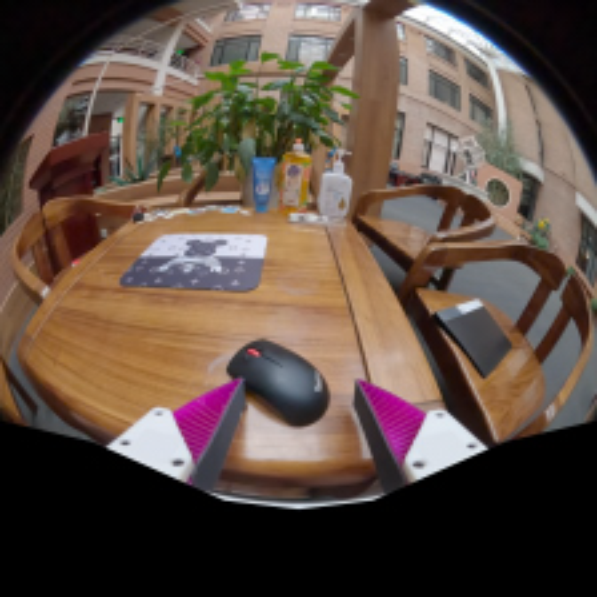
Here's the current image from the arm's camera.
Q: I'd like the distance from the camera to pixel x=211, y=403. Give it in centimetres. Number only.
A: 12.2
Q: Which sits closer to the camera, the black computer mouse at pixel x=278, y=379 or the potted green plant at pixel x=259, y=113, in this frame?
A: black computer mouse
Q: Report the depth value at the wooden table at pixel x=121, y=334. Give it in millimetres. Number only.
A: 228
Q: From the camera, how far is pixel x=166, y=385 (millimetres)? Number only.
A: 190
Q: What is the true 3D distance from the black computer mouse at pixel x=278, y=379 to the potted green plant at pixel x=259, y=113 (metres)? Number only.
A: 1.167
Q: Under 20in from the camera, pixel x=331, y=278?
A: yep
